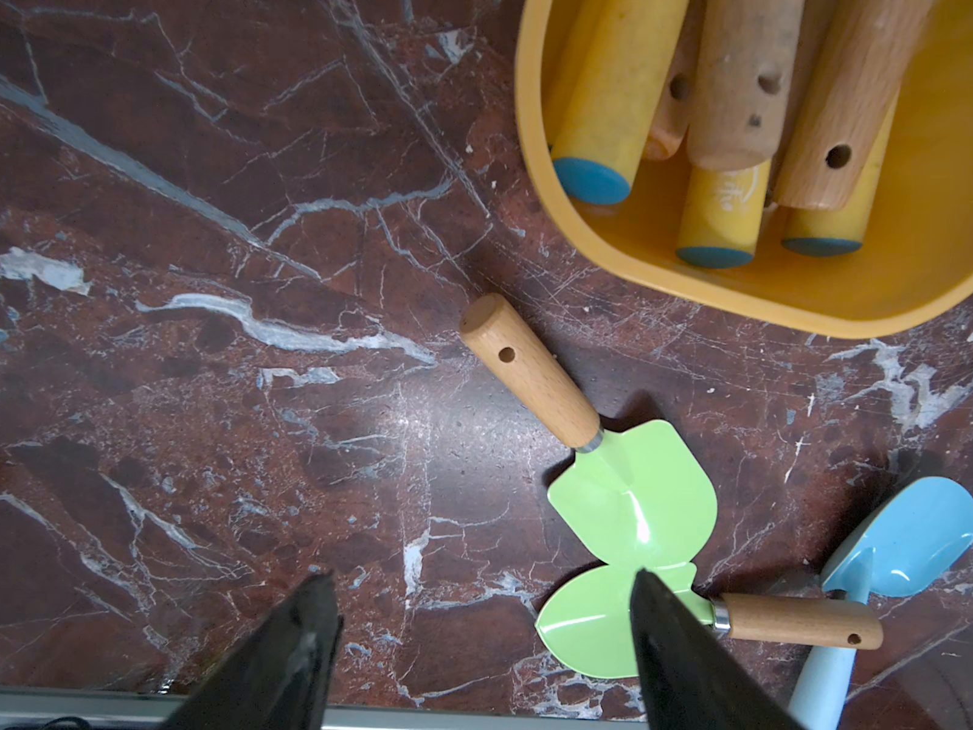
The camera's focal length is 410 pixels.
Which ways, and how much each, should the gripper shift so its fingertips land on the yellow box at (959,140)?
(A) 6.5 inches left, 3.5 inches up and 3.8 inches forward
(B) 6.5 inches right, 3.5 inches down and 3.8 inches forward
(C) 6.5 inches right, 3.5 inches up and 3.8 inches forward
(D) 6.5 inches left, 3.5 inches down and 3.8 inches forward
(C) 6.5 inches right, 3.5 inches up and 3.8 inches forward
Which ways, and how much each, should the gripper shift so its fingertips land on the wooden handle at (497,333)?
(A) 0.2 inches right, 1.2 inches up and 3.0 inches forward
(B) 0.2 inches right, 1.2 inches down and 3.0 inches forward
(A) 0.2 inches right, 1.2 inches up and 3.0 inches forward
You're trying to reach the shovel at (918,533). Move left or right?
(A) left
(B) right
(B) right
Question for the scene: gripper goes 2 inches ahead in its facing direction — is the shovel at (918,533) still beyond it?
(A) Yes
(B) No
(A) Yes
